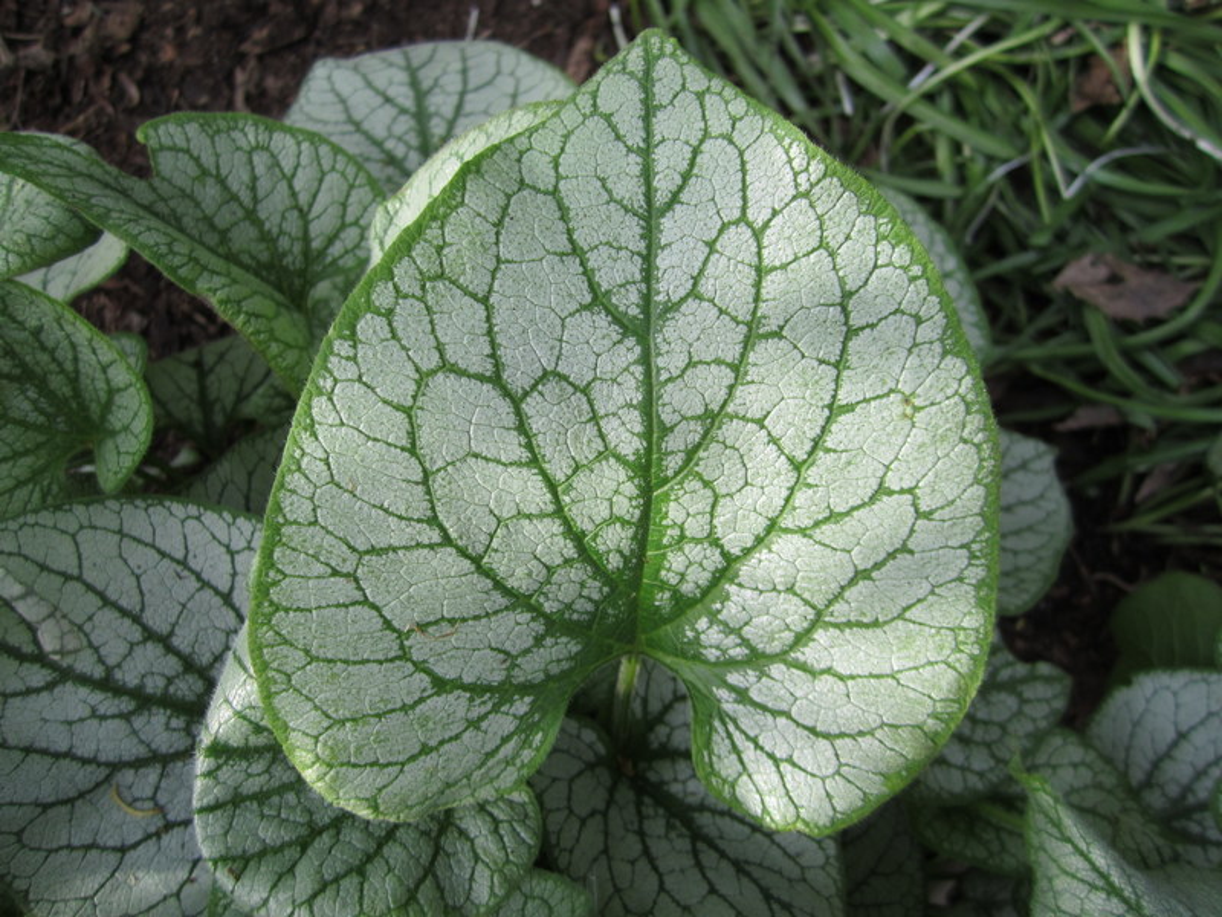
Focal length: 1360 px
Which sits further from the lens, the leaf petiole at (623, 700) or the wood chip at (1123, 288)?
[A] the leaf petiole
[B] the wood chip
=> [B]
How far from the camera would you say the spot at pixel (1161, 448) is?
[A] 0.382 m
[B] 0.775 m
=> [A]
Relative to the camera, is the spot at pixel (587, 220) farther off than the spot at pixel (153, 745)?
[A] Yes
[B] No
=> [B]
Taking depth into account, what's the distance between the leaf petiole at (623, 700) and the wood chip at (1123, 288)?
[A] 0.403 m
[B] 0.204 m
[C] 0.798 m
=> [B]
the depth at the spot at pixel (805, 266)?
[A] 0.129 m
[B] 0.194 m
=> [B]
